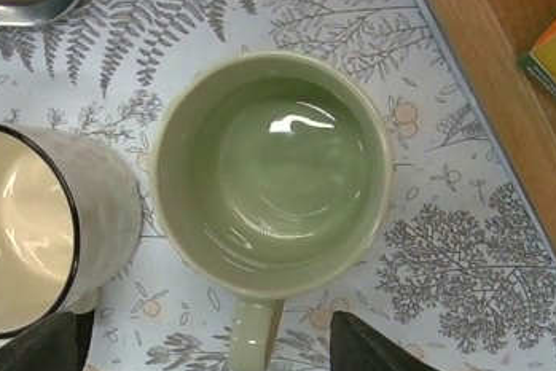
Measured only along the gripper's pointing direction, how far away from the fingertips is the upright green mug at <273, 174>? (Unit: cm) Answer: ~13.9 centimetres.
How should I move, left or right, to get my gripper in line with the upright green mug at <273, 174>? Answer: Right.
